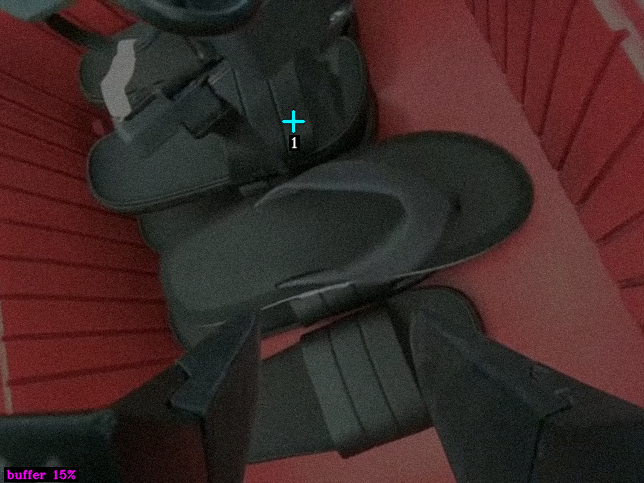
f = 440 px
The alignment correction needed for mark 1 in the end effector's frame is 1.3 centimeters to the left and 3.1 centimeters up.
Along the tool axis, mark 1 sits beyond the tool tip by 25.5 centimeters.
